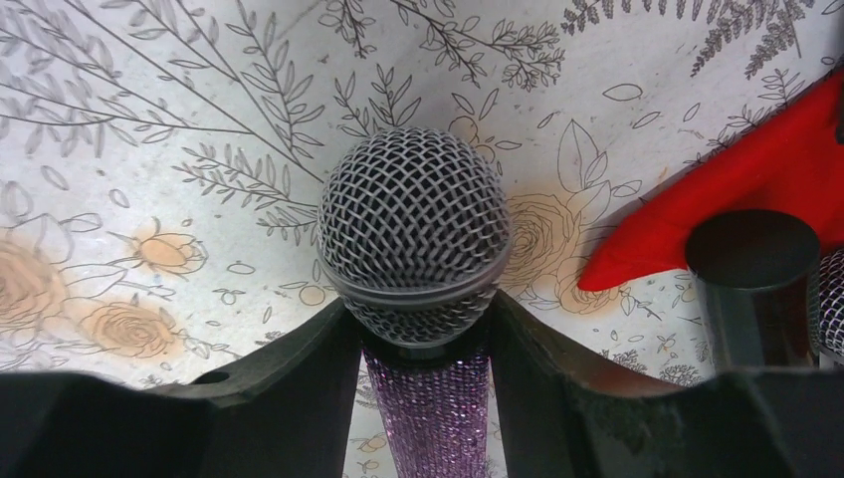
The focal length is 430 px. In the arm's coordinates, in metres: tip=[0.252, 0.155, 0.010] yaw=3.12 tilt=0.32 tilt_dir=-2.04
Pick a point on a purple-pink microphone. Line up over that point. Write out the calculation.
Purple-pink microphone: pixel (414, 216)
Where the gripper would land: (423, 296)
Error right in the picture ~ -0.005 m
Error up in the picture ~ 0.050 m
Picture right, in the arm's axes = (cos(yaw), sin(yaw)) = (cos(3.12), sin(3.12)) = (-1.000, 0.022)
Picture up, in the arm's axes = (-sin(yaw), cos(yaw)) = (-0.022, -1.000)
Move = error right * picture right + error up * picture up = -0.005 * (-1.000, 0.022) + 0.050 * (-0.022, -1.000) = (0.004, -0.050) m
Goal = tip + move = (0.252, 0.155) + (0.004, -0.050) = (0.256, 0.105) m
Distance to move = sqrt(0.004**2 + (-0.050)**2) = 0.050 m
Lined up before moving (within 0.02 m)? 0.050 >= 0.02, so no
